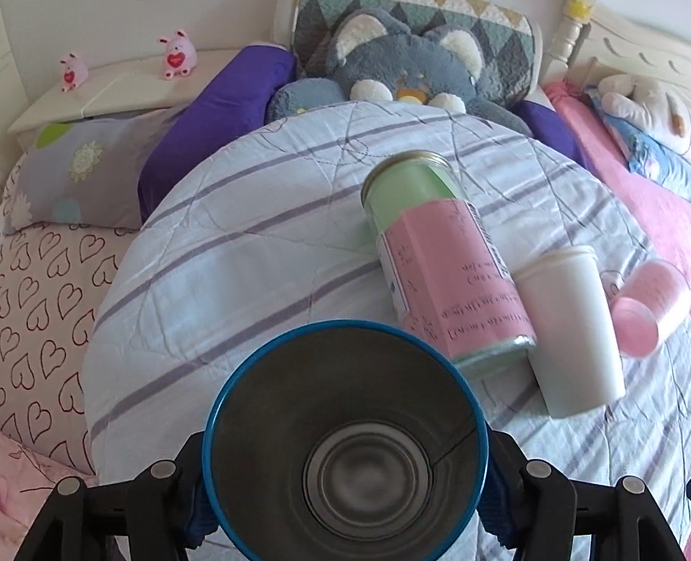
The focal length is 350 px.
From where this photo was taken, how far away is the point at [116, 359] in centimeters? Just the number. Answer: 17.8
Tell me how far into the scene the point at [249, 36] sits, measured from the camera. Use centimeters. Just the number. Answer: 95.6
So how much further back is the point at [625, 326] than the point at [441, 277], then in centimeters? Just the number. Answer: 3.7
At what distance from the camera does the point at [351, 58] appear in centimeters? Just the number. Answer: 72.5
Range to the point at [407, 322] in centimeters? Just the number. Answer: 17.7
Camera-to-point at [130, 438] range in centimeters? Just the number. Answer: 15.3
